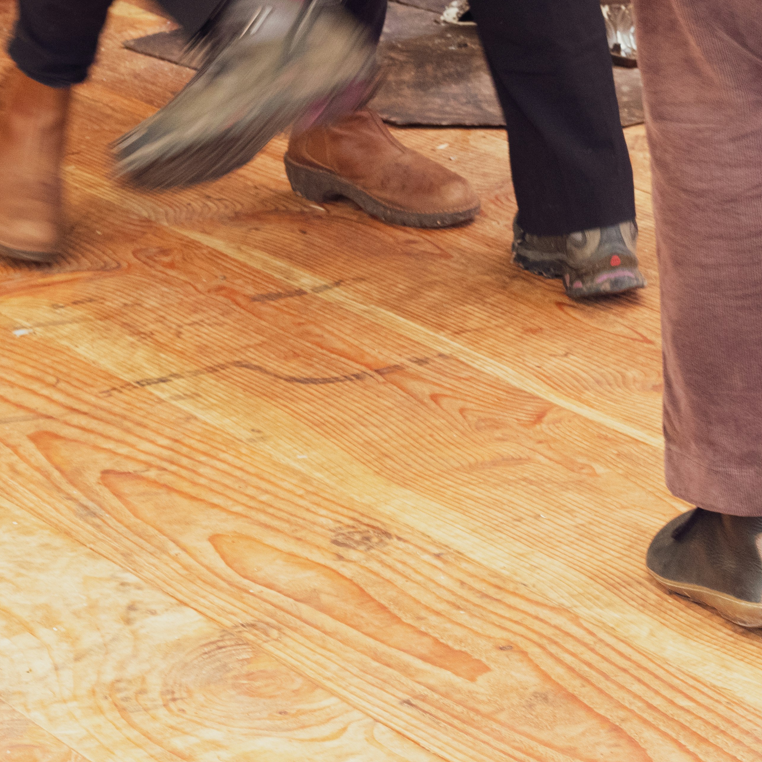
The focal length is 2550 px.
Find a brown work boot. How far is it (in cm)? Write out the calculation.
Pixel: (377, 173)
Opposite edges: (288, 143), (479, 211)
Size in the image = √((479 - 288)² + (211 - 143)²) = 203 px
Physical size ≈ 25.4 cm
Depth = focal length × physical size / size in the image = 2550 × 25.4 / 203 = 319.1 cm
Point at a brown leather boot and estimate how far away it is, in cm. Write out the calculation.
Pixel: (24, 172)
Opposite edges: (17, 258), (31, 79)
Size in the image = √((31 - 17)² + (258 - 79)²) = 180 px
Physical size ≈ 21.0 cm
Depth = focal length × physical size / size in the image = 2550 × 21.0 / 180 = 297.5 cm
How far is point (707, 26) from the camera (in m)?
1.957
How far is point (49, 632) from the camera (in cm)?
218.6
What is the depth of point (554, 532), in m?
2.366
